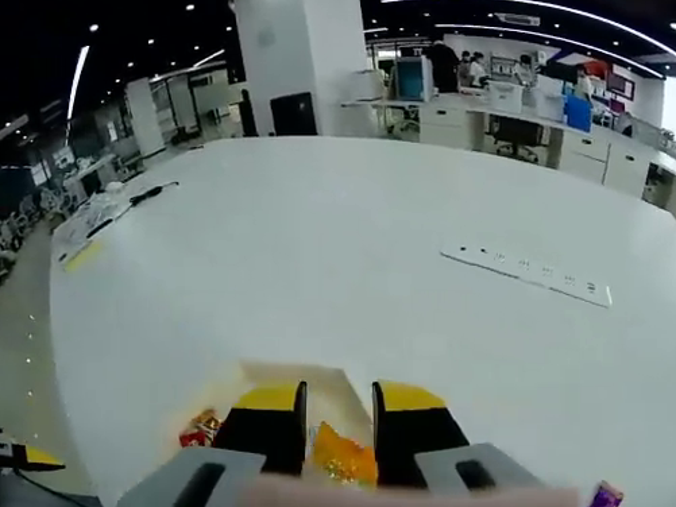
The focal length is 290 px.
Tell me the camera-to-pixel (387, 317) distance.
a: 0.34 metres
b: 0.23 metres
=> a
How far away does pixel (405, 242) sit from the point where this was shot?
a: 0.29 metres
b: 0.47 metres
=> b
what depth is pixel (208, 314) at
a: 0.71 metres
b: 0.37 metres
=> b
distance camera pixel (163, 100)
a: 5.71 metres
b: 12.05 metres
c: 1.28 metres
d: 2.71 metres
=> a
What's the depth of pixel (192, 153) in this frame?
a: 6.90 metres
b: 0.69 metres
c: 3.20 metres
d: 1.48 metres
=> d
